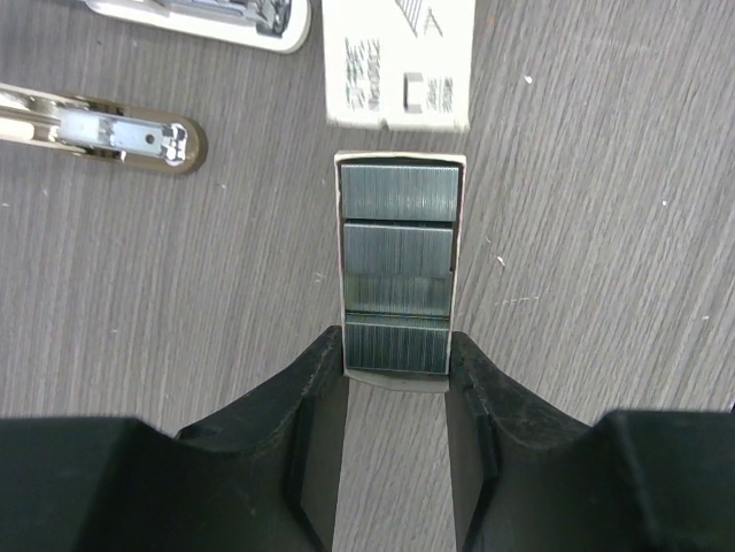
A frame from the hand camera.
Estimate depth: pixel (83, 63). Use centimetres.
About 24.7cm
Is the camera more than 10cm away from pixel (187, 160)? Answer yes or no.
Yes
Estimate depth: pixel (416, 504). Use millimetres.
About 242mm
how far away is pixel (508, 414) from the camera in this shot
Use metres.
About 0.081m
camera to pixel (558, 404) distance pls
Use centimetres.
About 22.2cm
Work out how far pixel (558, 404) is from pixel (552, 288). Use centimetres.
About 5.4cm
